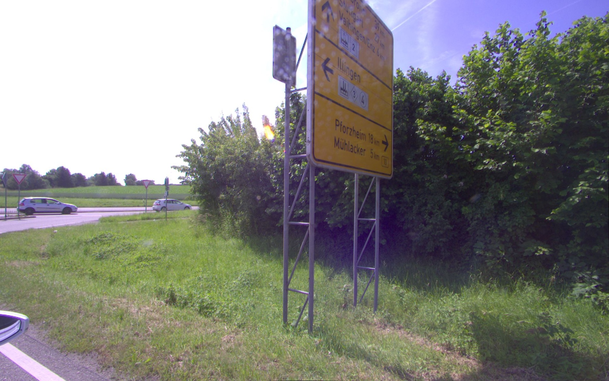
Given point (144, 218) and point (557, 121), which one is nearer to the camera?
point (557, 121)

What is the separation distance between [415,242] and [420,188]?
4.58 feet

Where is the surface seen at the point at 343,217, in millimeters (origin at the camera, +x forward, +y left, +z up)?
(7442, -915, -471)

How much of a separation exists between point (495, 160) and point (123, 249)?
10732 mm

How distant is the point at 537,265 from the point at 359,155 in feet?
14.1

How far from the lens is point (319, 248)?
8.67 meters

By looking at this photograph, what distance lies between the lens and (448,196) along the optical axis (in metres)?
7.60

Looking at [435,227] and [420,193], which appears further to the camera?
[420,193]

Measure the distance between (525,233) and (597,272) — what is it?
1194mm

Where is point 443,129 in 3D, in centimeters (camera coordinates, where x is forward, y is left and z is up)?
(673, -300, 138)

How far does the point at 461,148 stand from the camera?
6.92 meters

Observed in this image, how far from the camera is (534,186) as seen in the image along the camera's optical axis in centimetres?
625

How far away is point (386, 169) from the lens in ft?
17.9

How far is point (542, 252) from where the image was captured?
223 inches

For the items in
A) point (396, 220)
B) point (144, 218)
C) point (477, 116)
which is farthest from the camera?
point (144, 218)

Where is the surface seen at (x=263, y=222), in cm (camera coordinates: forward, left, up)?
(1140, 150, -91)

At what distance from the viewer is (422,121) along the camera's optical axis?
21.5 ft

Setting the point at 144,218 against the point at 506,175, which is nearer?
the point at 506,175

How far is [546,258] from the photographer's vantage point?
18.9 ft

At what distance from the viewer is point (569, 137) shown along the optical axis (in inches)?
230

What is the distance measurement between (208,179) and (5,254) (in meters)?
7.58

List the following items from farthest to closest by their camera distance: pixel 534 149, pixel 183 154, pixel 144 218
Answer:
1. pixel 144 218
2. pixel 183 154
3. pixel 534 149

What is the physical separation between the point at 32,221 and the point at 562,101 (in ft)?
89.2
